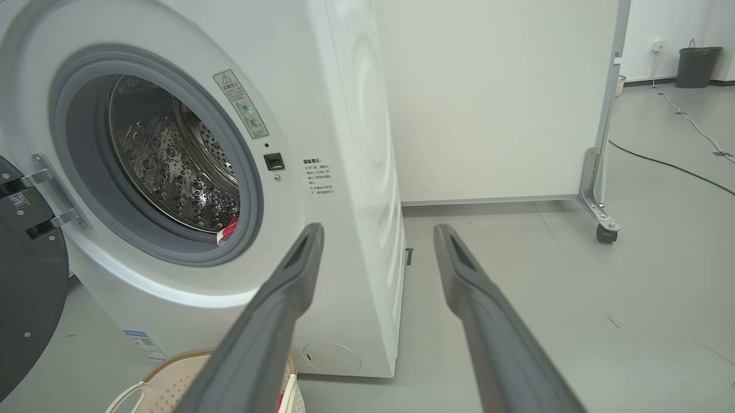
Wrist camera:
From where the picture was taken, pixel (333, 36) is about 0.28 meters away.
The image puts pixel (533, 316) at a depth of 0.58 meters.
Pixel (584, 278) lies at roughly 0.64 meters from the camera.
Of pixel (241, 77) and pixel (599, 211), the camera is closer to pixel (241, 77).
